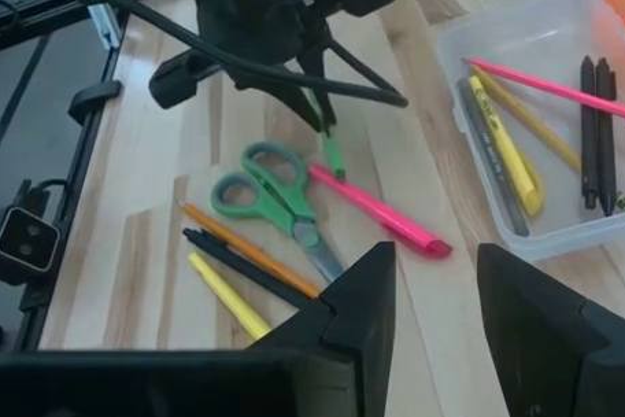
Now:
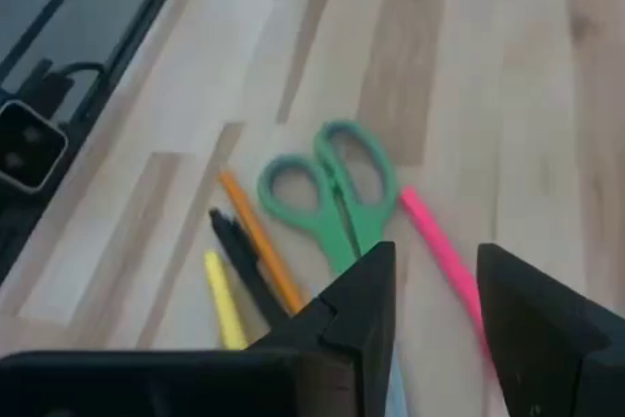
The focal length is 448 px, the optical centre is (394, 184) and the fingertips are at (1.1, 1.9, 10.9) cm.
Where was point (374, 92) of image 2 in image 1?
[273, 122]
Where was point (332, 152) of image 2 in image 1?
[256, 164]
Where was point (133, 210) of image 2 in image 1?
[126, 257]
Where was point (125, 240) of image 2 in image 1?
[126, 278]
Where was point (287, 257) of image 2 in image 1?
[246, 235]
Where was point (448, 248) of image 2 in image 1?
[353, 190]
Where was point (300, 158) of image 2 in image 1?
[235, 175]
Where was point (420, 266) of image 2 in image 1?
[336, 206]
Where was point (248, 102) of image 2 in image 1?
[187, 161]
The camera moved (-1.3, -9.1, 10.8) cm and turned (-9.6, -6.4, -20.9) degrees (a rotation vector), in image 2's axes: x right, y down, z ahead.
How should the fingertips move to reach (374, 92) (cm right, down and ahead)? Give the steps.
In image 1: (273, 122)
Lens distortion: small
With the camera's turn undone = (273, 122) rotated by (9.6, 6.4, 20.9) degrees = (364, 15)
Shift in y = 15 - 92 = -77 px
Pixels from centre = 15 - 184 = -169 px
Depth = (focal length × move down - pixels from centre × move ahead) / shift = (448 × (-9.1) - (-169) × 10.8) / (-77) = (-4076.8 - (-1825.2)) / (-77) = -2251.6 / (-77) = 29.2 cm
Right of the camera = (x - centre x) × depth / focal length = (374 - 394) × 29.2 / 448 = -1.3 cm
Down from the camera = (y - centre y) × depth / focal length = (92 - 184) × 29.2 / 448 = -6.0 cm
Offset = (right, down, depth) - fingertips = (-1.3, -6.0, 29.2) - (1.1, 1.9, 10.9) = (-2.4, -7.9, 18.3) cm
Between the fingers? no
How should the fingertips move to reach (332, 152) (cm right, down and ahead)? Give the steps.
In image 1: (256, 164)
Lens distortion: small
With the camera's turn undone = (256, 164) rotated by (9.6, 6.4, 20.9) degrees = (335, 51)
Shift in y = 51 - 152 = -101 px
Pixels from centre = 51 - 184 = -133 px
Depth = (focal length × move down - pixels from centre × move ahead) / shift = (448 × (-9.1) - (-133) × 10.8) / (-101) = (-4076.8 - (-1436.4)) / (-101) = -2640.4 / (-101) = 26.1 cm
Right of the camera = (x - centre x) × depth / focal length = (332 - 394) × 26.1 / 448 = -3.6 cm
Down from the camera = (y - centre y) × depth / focal length = (152 - 184) × 26.1 / 448 = -1.9 cm
Offset = (right, down, depth) - fingertips = (-3.6, -1.9, 26.1) - (1.1, 1.9, 10.9) = (-4.7, -3.8, 15.2) cm
Between the fingers? no
